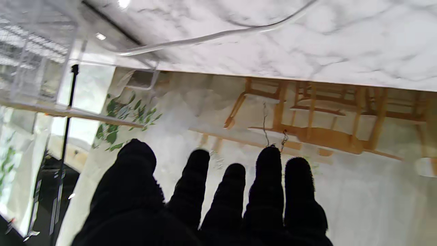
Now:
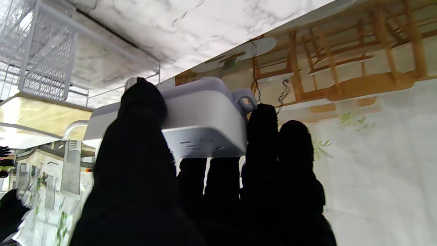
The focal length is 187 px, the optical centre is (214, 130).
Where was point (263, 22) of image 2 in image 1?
[268, 72]
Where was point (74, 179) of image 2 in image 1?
[28, 117]
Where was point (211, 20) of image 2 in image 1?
[223, 55]
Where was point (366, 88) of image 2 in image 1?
[328, 141]
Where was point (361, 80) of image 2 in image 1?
[327, 132]
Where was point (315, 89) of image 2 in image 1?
[291, 125]
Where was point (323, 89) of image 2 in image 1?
[297, 127]
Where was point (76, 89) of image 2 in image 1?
[54, 45]
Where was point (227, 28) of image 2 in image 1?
[235, 64]
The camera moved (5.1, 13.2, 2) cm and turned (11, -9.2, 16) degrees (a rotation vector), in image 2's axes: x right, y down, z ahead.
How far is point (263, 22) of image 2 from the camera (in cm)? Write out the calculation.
In image 1: (268, 72)
Lens distortion: small
Without the rotation = (268, 72) rotated by (-11, 9.2, -16) degrees = (285, 91)
Parallax in y = 91 - 22 = 69 px
Pixels from centre = 91 - 130 = -39 px
Depth = (focal length * move down - pixels from centre * move ahead) / parallax = (187 * 13.2 - (-39) * 2) / 69 = (2468.4 - (-78)) / 69 = 2546.4 / 69 = 36.9 cm
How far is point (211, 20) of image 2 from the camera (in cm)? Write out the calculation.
In image 1: (223, 55)
Lens distortion: small
Without the rotation = (223, 55) rotated by (-11, 9.2, -16) degrees = (236, 89)
Parallax in y = 89 - 20 = 69 px
Pixels from centre = 89 - 130 = -41 px
Depth = (focal length * move down - pixels from centre * move ahead) / parallax = (187 * 13.2 - (-41) * 2) / 69 = (2468.4 - (-82)) / 69 = 2550.4 / 69 = 37.0 cm
